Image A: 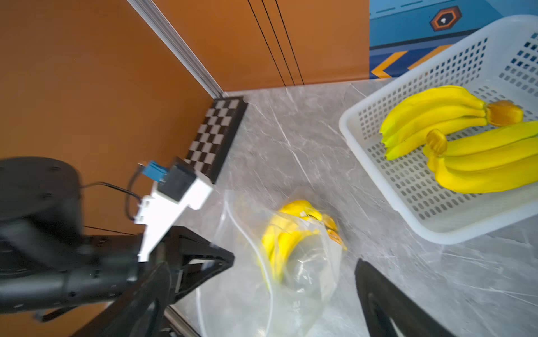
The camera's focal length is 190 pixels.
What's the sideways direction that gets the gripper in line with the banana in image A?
right
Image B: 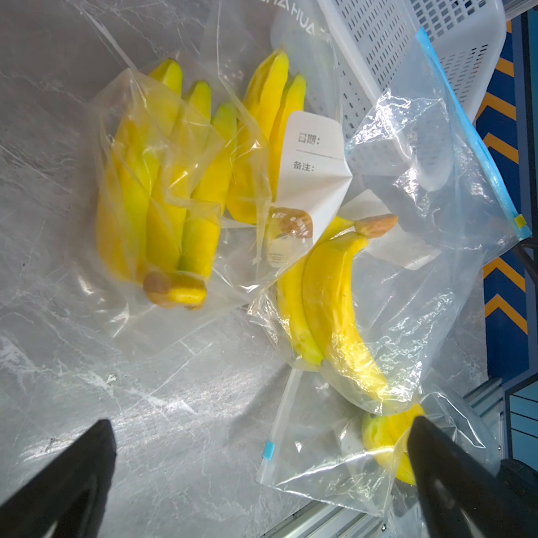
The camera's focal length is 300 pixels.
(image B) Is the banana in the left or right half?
left
